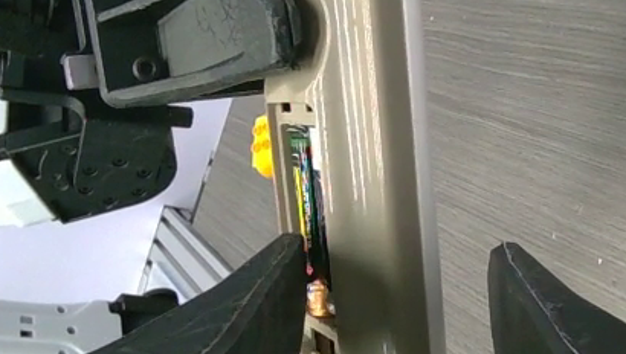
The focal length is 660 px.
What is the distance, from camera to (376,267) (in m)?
0.132

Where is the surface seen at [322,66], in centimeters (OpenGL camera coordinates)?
(0.2, 2.2, -13.1)

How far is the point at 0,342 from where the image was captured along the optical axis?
1.505 feet

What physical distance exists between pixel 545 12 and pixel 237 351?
381 mm

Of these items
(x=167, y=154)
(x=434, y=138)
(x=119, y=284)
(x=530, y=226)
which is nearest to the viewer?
(x=167, y=154)

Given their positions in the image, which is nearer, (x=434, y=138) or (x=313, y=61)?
(x=313, y=61)

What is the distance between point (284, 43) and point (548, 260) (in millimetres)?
297

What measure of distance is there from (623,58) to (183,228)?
1.876 ft

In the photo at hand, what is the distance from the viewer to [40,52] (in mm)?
284

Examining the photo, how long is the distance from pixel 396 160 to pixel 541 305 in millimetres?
43

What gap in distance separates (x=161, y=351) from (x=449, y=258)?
0.380 metres

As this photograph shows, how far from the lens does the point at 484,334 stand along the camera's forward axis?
0.408 metres

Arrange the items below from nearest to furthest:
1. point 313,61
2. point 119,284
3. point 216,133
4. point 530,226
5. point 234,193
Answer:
point 313,61 < point 530,226 < point 234,193 < point 216,133 < point 119,284

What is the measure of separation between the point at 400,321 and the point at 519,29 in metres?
0.344

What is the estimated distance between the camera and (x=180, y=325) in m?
0.094

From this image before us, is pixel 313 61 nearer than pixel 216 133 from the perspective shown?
Yes

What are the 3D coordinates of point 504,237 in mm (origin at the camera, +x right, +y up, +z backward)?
(122, -38, -407)

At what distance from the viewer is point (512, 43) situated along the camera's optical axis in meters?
0.430

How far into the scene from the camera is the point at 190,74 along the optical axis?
0.538ft

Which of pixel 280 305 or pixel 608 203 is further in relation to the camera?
pixel 608 203

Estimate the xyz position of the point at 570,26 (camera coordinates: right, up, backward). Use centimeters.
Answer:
(16.0, 9.4, -39.2)

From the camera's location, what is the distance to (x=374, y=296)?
13.3 cm

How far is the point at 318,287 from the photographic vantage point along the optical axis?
14.6 cm
